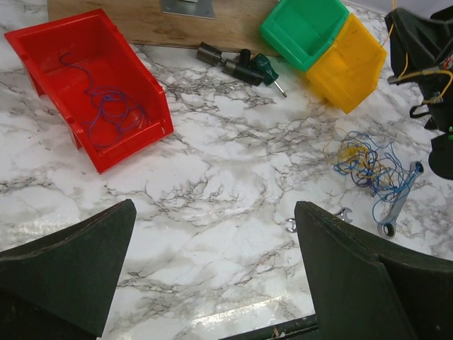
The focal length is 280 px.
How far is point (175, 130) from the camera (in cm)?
43.8
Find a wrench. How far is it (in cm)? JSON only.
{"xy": [396, 205], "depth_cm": 57.6}
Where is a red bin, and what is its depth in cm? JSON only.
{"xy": [131, 144], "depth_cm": 36.6}
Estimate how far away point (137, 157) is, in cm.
40.4
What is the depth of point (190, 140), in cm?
44.4
